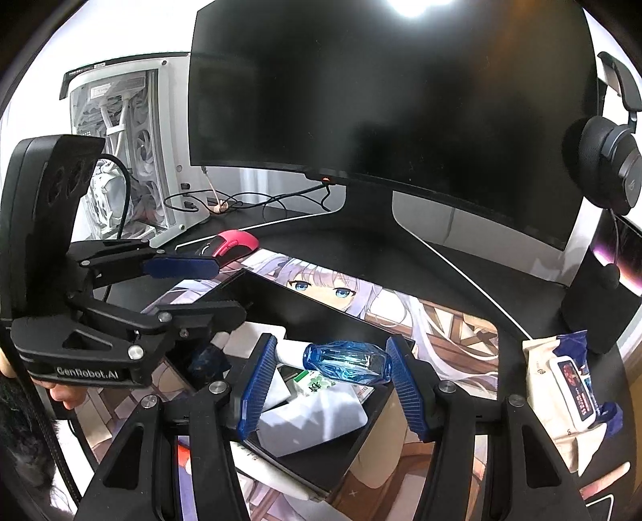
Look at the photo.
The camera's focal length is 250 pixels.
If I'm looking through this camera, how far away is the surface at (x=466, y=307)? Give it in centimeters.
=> about 29.6 centimeters
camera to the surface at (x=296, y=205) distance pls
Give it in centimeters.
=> about 54.3 centimeters
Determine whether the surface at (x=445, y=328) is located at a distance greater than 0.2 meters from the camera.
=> yes
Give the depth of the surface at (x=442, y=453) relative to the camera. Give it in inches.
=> about 1.9 inches
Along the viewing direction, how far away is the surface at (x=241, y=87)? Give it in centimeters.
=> about 25.8 centimeters
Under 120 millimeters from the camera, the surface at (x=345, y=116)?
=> no
